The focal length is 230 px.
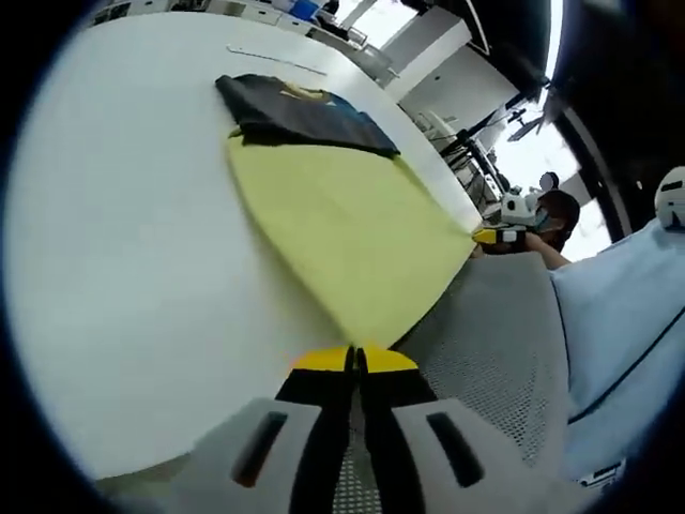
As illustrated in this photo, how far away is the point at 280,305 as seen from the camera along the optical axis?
159 millimetres

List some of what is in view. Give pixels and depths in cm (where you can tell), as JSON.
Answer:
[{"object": "dark garment", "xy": [305, 112], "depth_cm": 29.4}, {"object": "white tabletop", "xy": [128, 246]}, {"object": "yellow sheet", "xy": [343, 225], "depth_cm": 23.1}]

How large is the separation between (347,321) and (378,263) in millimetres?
73

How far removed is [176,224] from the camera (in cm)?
12.9

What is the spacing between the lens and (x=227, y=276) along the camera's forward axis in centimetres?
14.2

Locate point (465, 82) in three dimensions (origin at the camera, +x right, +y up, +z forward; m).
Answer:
(2.449, 3.696, 3.462)

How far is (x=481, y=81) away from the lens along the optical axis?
3.244 metres

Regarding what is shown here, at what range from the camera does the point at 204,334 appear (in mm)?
115

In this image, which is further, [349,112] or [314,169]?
[349,112]

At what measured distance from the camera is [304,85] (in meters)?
0.370

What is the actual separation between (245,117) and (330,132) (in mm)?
133

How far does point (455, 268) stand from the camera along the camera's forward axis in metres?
0.305

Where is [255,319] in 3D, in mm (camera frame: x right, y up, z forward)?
(-68, -47, 142)

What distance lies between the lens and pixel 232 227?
16.1 centimetres

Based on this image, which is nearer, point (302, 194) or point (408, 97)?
point (302, 194)

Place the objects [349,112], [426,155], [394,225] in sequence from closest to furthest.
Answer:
1. [394,225]
2. [349,112]
3. [426,155]

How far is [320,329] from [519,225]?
17.87 inches

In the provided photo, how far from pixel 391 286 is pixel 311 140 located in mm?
210
